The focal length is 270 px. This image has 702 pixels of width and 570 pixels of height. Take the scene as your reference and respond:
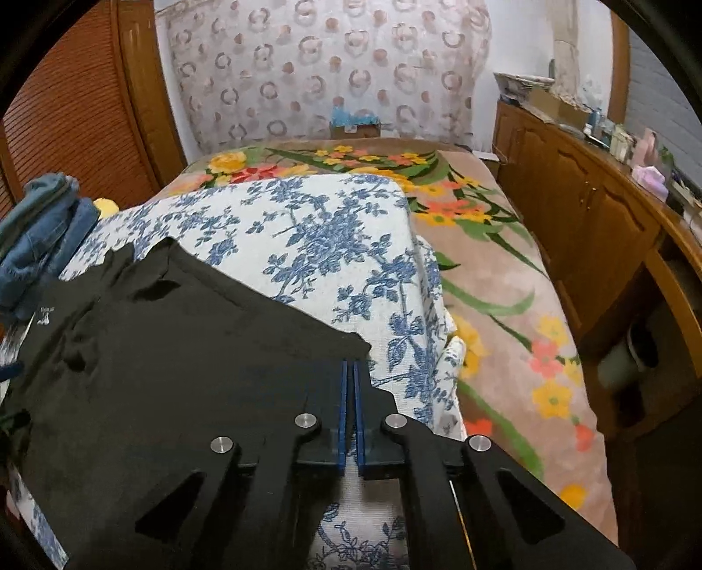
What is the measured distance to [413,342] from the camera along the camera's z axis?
14.6cm

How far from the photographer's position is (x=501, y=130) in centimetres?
137.3

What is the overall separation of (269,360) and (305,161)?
1.11 meters

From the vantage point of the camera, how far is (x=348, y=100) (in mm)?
1472

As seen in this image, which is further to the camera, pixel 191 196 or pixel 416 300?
pixel 191 196

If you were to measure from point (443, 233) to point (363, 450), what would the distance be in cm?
65.7

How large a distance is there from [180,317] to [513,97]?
2.00m

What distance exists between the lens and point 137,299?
0.593 feet

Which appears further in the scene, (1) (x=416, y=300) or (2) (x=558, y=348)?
(2) (x=558, y=348)

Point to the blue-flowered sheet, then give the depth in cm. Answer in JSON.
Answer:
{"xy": [316, 233], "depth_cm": 21.7}

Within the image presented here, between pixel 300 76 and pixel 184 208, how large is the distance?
5.693 ft

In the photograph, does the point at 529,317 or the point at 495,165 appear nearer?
the point at 529,317

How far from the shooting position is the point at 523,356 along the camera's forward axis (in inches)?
16.45

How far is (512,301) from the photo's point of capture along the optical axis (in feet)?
1.64

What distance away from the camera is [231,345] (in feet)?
0.49

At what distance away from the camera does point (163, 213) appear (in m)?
0.28

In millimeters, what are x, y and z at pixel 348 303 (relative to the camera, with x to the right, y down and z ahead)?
(0, 2, 168)

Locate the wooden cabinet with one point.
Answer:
[584, 211]

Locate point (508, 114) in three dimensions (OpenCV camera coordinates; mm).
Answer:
(1023, -1187, 1227)
